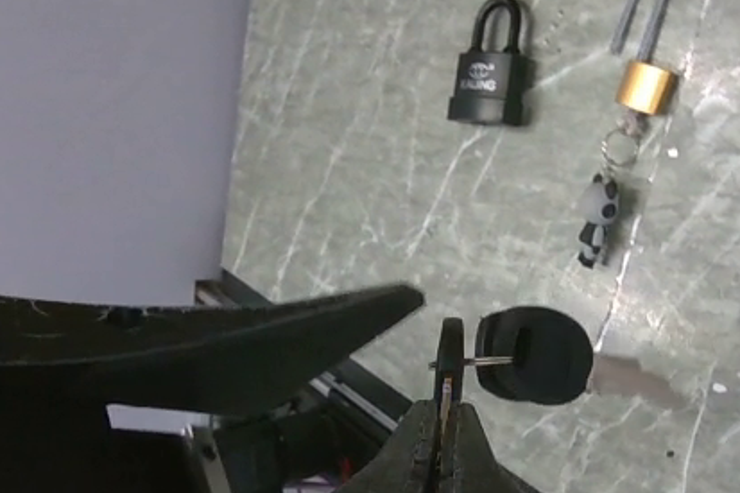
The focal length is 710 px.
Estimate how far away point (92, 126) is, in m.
0.700
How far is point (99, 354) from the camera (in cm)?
17.4
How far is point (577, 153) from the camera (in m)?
0.468
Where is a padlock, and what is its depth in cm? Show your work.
Position in the image: (490, 86)
Endpoints: (461, 56), (527, 63)
Size in pixels = sqrt((527 - 461)**2 + (63 - 56)**2) = 66 px
Physical size ~ 4.8 cm
Distance from the camera = focal length * physical size / size in pixels = 710 * 4.8 / 66 = 51.6 cm
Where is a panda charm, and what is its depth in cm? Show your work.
Position in the image: (602, 194)
Endpoints: (597, 261), (601, 173)
Size in pixels = sqrt((601 - 597)**2 + (261 - 173)**2) = 88 px
Physical size ~ 5.5 cm
Distance from the camera = focal length * physical size / size in pixels = 710 * 5.5 / 88 = 44.4 cm
